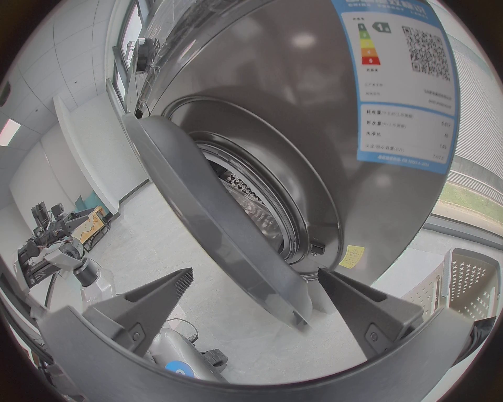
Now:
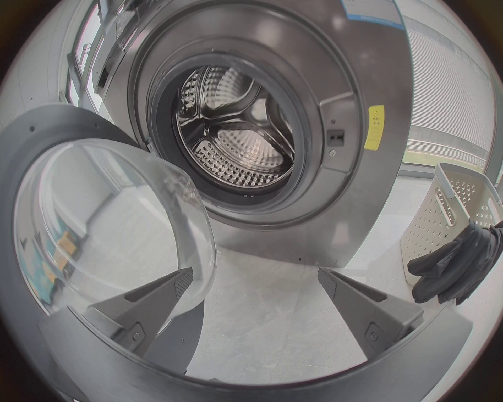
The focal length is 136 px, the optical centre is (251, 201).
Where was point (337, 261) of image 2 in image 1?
[323, 309]
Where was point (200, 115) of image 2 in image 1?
hidden
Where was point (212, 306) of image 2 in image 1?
[211, 310]
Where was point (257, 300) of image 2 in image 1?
[248, 317]
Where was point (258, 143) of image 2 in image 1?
hidden
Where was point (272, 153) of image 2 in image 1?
hidden
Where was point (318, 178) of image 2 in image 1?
[302, 262]
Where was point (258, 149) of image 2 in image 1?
hidden
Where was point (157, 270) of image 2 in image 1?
[174, 265]
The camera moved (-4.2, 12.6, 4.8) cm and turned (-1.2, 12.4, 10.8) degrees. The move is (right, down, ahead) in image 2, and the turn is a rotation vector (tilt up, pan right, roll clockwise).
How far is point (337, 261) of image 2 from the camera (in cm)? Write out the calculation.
Same point in image 1: (323, 309)
Lens distortion: too large to triangulate
Estimated depth ≈ 36.2 cm
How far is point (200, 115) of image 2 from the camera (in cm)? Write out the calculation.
Same point in image 1: hidden, so can't triangulate
Estimated depth ≈ 46.8 cm
